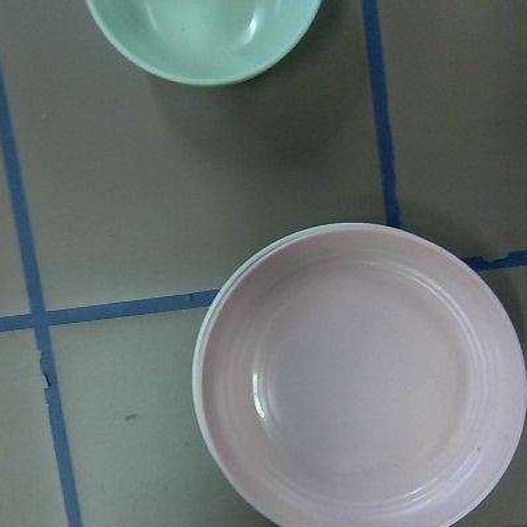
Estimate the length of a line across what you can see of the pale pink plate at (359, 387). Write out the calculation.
Actual size ~ 22.1 cm
Edges: (194, 386), (524, 386)
Size in pixels = 524 - 194 = 330 px
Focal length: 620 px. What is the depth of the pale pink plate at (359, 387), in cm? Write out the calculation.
Distance from the camera = focal length * actual size / size in pixels = 620 * 22.1 / 330 = 41.5 cm
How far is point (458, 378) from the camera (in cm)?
42.7
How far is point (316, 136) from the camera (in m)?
0.42
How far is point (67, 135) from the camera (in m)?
0.42
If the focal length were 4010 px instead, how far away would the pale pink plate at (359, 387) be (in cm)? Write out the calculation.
Distance from the camera = focal length * actual size / size in pixels = 4010 * 22.1 / 330 = 268.5 cm
